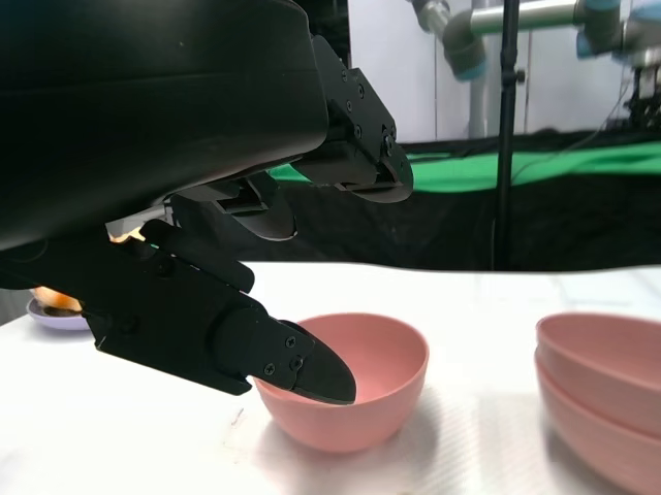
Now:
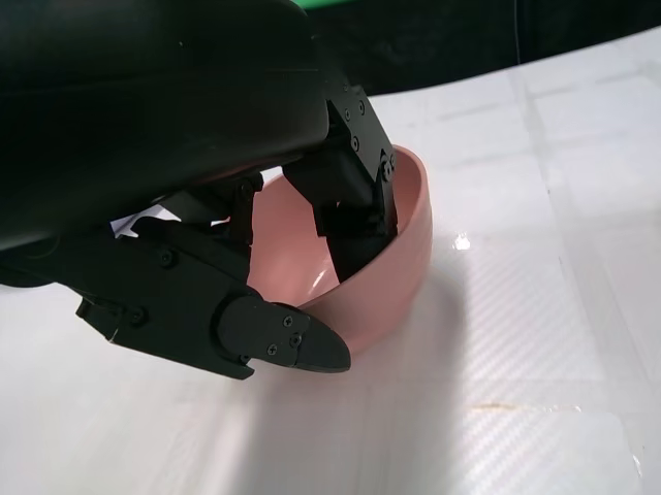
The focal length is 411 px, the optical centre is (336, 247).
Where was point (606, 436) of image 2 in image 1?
out of view
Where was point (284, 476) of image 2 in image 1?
out of view
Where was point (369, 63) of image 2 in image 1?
[375, 237]
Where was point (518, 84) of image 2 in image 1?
[481, 286]
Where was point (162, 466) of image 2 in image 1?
out of view
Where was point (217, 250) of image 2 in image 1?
on the gripper
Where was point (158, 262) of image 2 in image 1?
on the gripper
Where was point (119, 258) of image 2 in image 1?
on the gripper
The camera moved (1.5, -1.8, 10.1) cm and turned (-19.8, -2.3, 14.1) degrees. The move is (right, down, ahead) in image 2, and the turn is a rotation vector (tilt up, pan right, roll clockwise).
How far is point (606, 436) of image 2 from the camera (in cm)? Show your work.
In image 1: out of view, so can't triangulate
Estimated depth ≈ 14.1 cm
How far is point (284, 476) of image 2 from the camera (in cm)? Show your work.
In image 1: out of view, so can't triangulate
Estimated depth ≈ 17.3 cm
